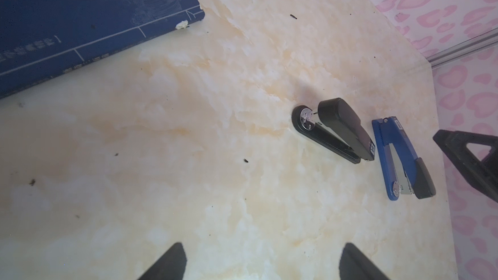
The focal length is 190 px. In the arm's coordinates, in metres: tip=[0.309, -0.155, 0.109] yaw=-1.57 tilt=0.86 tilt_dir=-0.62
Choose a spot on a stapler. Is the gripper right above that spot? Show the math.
Stapler: pixel (406, 175)
Going straight down, the gripper lands at: (198, 223)
Error right in the image ≈ 0.365 m
Error up in the image ≈ 0.047 m
Image right, in the arm's axes = (cos(yaw), sin(yaw)) = (cos(-1.57), sin(-1.57)) = (0.001, -1.000)
Image up, in the arm's axes = (-sin(yaw), cos(yaw)) = (1.000, 0.001)
Move = error right × image right + error up × image up = 0.365 × (0.001, -1.000) + 0.047 × (1.000, 0.001) = (0.047, -0.365) m
Target = tip + move = (0.309, -0.155) + (0.047, -0.365) = (0.356, -0.520) m
Length of the move = √(0.047² + (-0.365)²) = 0.368 m
Lined up (within 0.02 m)? 0.368 ≥ 0.02, so no
